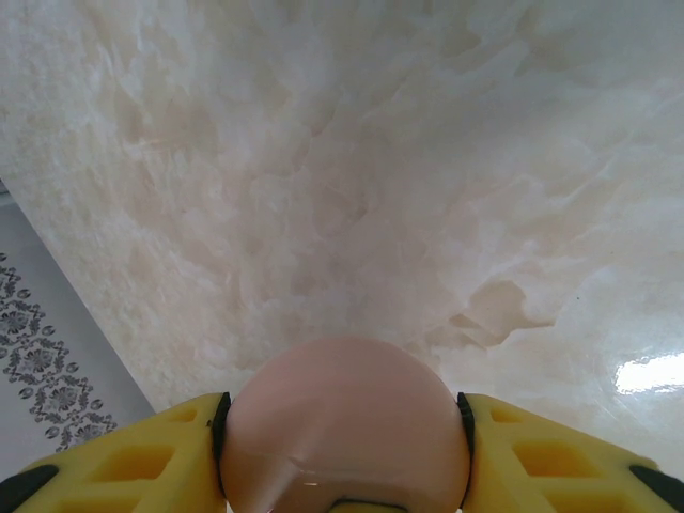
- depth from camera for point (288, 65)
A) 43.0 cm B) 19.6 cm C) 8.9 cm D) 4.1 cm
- B
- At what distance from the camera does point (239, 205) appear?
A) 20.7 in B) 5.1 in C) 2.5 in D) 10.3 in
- D
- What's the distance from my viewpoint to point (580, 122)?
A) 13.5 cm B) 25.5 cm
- A
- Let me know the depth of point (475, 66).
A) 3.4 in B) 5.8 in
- B
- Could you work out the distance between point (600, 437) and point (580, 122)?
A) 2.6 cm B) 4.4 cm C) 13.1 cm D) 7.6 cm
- C
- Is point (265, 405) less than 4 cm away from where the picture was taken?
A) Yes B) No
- B
